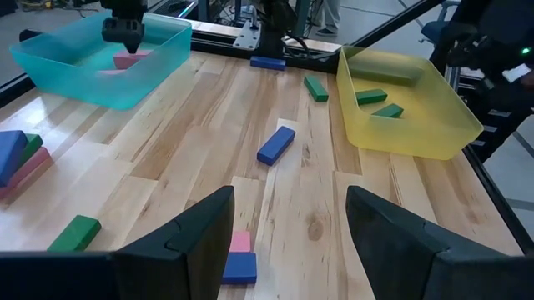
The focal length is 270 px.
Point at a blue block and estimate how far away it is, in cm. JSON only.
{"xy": [280, 140], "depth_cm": 39.6}
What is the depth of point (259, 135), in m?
0.42
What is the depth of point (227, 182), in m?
0.35
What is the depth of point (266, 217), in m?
0.31
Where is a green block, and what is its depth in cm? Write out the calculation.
Location: (78, 233)
Opposite edges: (65, 229), (86, 247)
Size in the image = √((86 − 65)² + (247 − 229)²) = 28 px
True size ≈ 2.7 cm
Distance from the camera = focal length × true size ÷ size in the image = 270 × 2.7 ÷ 28 = 26.0 cm
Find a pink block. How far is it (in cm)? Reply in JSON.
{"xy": [42, 154], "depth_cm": 33.0}
